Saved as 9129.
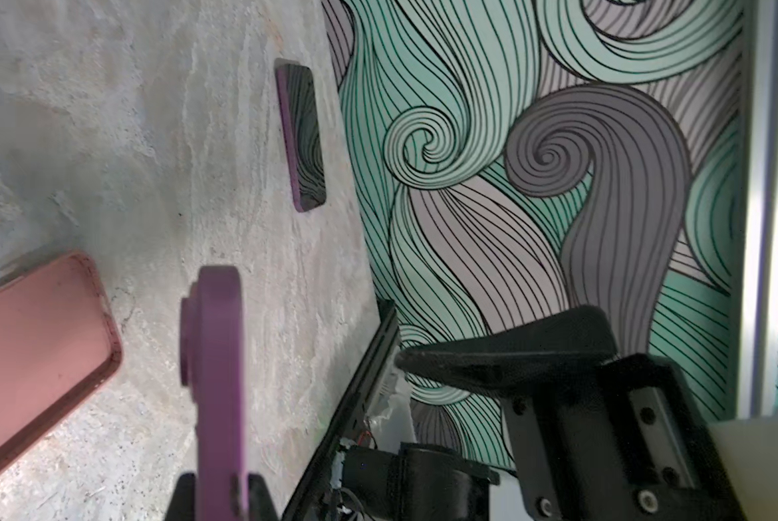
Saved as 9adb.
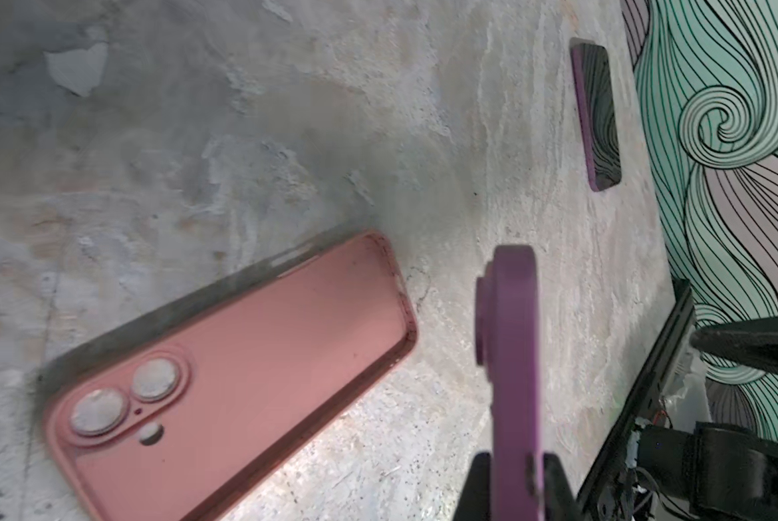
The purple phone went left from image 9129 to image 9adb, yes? No.
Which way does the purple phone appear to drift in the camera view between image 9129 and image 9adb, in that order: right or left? Right.
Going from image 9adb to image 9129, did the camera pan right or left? Right.
